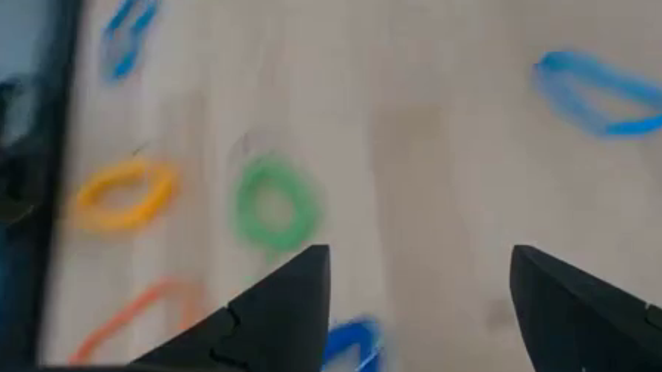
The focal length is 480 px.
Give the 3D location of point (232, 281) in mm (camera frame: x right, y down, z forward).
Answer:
(-51, 50, 261)

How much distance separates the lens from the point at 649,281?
0.211 m

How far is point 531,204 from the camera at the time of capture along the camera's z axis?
9.34 inches

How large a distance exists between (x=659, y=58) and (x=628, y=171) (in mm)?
74

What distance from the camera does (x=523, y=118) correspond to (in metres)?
0.255

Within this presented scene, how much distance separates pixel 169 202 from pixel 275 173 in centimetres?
6.5

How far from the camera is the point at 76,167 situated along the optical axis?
314mm

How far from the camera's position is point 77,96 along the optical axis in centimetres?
33.7

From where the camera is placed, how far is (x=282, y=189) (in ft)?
0.898

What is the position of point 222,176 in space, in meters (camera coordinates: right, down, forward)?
(-0.062, -0.006, 0.286)

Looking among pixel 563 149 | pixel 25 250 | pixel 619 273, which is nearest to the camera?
pixel 619 273

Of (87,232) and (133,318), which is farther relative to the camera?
(87,232)

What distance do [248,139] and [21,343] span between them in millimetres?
162

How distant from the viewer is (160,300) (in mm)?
267

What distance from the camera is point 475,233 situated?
23.9 centimetres

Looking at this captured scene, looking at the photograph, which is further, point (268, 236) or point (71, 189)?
point (71, 189)

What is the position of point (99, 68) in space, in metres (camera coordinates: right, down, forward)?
(-0.155, -0.079, 0.341)

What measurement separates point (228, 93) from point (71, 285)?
0.141 m

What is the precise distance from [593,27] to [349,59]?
146 millimetres

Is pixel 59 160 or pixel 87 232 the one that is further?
pixel 59 160

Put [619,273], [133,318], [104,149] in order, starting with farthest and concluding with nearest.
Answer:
[104,149]
[133,318]
[619,273]

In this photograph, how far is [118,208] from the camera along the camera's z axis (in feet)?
0.963

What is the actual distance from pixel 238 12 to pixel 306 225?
162mm
